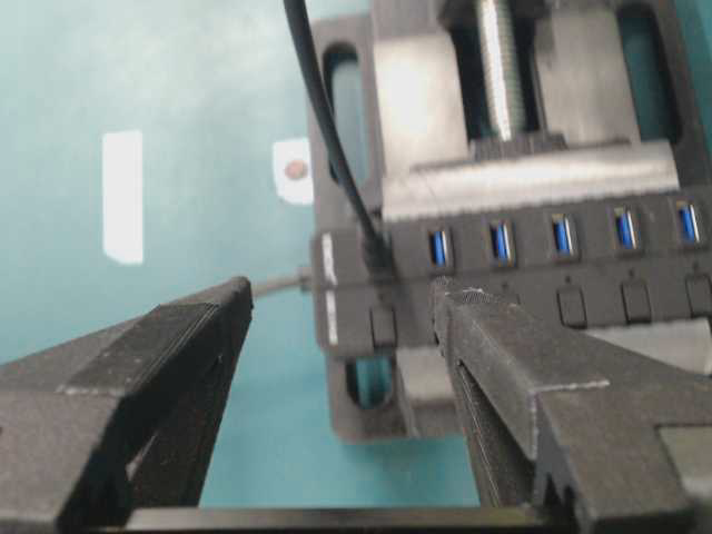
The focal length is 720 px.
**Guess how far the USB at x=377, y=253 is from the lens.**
That's 231 mm.

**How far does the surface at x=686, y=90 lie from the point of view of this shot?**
Maybe 298 mm.

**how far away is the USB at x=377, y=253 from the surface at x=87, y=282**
My estimate is 152 mm.

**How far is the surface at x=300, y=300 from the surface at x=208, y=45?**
132 mm or so.

